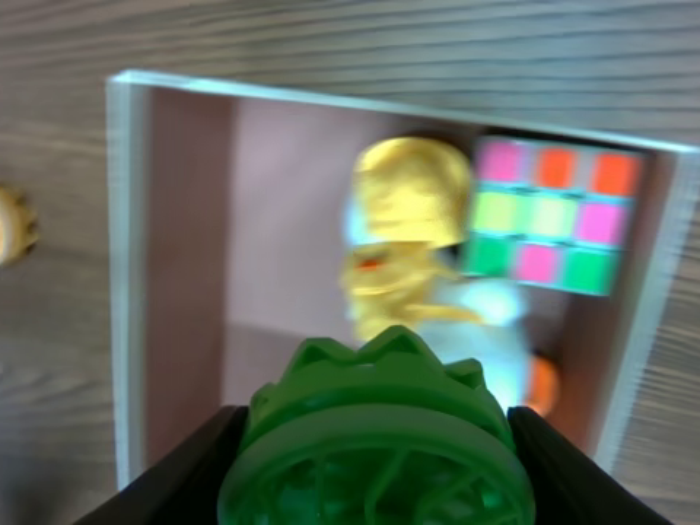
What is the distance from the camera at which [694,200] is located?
0.214m

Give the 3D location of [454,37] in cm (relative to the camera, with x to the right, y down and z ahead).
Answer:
(5.0, -10.7, 22.1)

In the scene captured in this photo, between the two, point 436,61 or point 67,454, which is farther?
point 67,454

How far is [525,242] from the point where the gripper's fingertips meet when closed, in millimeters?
117

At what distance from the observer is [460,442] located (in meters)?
0.069

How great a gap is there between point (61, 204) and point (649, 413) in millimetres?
358

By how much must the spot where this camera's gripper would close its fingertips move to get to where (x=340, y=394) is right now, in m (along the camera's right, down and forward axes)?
(-0.006, -0.013, -0.018)

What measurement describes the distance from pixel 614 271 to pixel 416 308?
0.078 m

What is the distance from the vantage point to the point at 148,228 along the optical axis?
198 millimetres

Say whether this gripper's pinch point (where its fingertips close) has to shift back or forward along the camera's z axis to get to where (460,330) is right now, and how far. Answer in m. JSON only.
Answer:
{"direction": "forward", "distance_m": 0.096}

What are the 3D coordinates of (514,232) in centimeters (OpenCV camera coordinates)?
(6.4, -1.2, 18.2)

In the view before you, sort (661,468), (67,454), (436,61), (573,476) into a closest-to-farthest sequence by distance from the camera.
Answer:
(573,476) → (436,61) → (661,468) → (67,454)

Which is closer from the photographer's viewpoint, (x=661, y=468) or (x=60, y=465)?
(x=661, y=468)

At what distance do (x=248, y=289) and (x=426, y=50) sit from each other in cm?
16.1

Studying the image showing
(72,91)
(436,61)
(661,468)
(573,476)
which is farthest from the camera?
(72,91)

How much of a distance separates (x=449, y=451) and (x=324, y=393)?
22 millimetres

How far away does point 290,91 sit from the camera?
0.242 metres

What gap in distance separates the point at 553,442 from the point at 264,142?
21.8cm

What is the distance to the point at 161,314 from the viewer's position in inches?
8.58

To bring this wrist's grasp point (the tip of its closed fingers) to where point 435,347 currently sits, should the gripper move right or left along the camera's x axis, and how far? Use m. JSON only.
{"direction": "right", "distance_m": 0.030}

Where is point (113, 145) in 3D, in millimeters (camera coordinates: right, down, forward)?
(-136, -67, 276)

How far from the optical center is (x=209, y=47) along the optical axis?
9.83 inches

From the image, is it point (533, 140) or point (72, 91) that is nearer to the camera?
point (533, 140)

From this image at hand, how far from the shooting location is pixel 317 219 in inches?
10.19

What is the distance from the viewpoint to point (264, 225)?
267 mm

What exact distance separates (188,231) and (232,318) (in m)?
0.074

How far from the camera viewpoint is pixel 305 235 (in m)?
0.263
